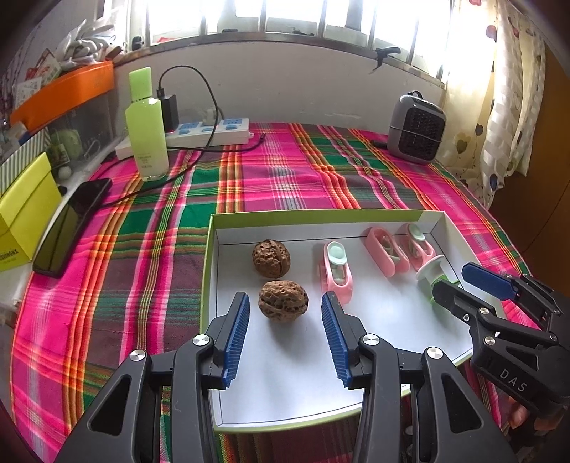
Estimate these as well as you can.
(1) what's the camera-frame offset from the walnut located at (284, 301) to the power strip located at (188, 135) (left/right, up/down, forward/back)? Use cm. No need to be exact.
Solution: Left 16 centimetres, up 21 centimetres and forward 18 centimetres
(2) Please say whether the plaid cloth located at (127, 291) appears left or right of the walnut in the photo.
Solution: Left
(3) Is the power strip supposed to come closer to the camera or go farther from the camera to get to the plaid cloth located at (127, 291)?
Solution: Closer
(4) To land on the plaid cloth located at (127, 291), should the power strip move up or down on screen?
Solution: Down
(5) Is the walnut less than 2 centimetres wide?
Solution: No
